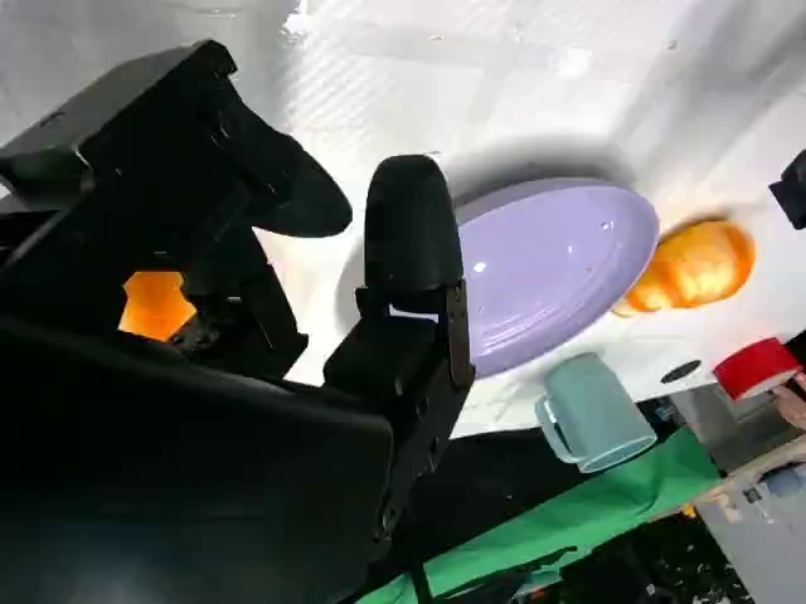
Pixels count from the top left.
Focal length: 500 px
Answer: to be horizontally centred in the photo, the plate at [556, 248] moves left.
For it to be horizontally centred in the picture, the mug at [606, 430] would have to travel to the left.
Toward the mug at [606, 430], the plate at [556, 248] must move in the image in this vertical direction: down.
